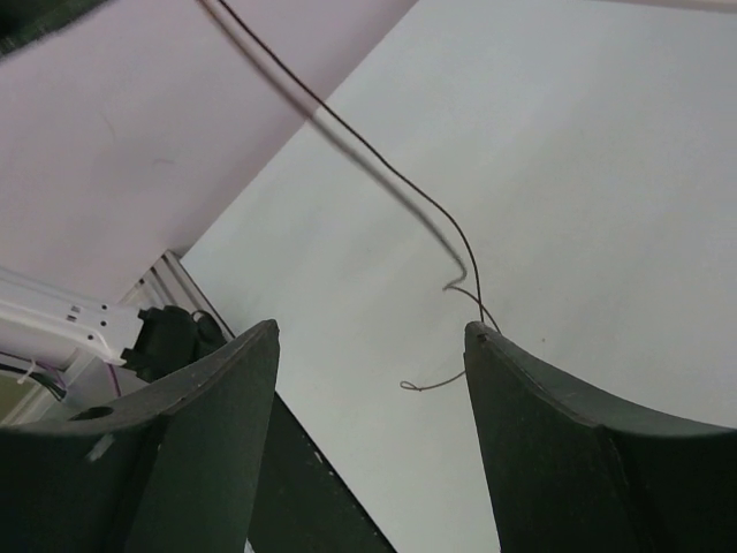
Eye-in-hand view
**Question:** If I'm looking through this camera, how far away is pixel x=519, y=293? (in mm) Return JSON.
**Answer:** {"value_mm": 486}

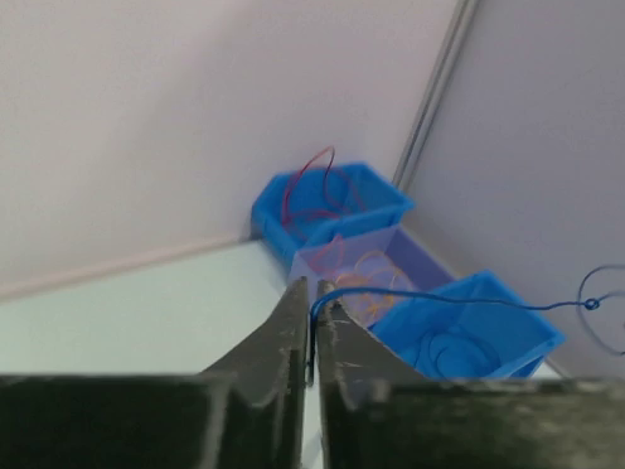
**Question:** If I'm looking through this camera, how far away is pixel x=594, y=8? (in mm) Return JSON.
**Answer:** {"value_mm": 711}

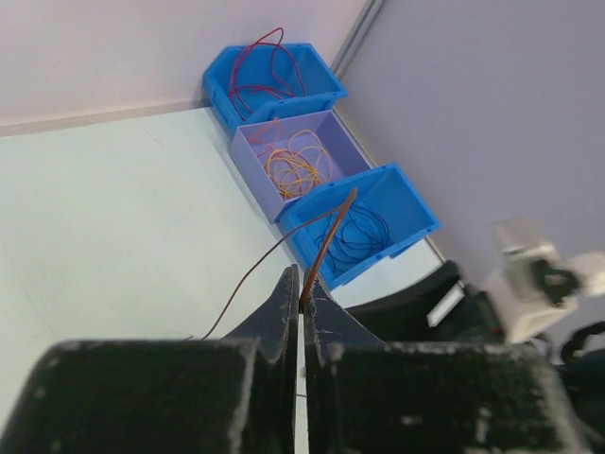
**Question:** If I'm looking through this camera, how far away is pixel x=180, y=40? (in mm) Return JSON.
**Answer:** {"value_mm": 610}

